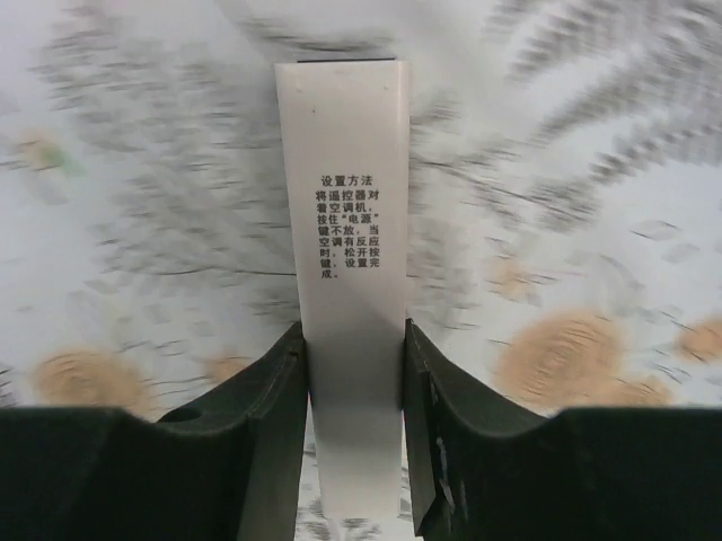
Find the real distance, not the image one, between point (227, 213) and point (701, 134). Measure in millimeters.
138
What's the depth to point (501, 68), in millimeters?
115
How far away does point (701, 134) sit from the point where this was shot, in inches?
4.9
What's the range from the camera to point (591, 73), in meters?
0.116
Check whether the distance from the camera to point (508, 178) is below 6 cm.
no
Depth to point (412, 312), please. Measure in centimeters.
15.0
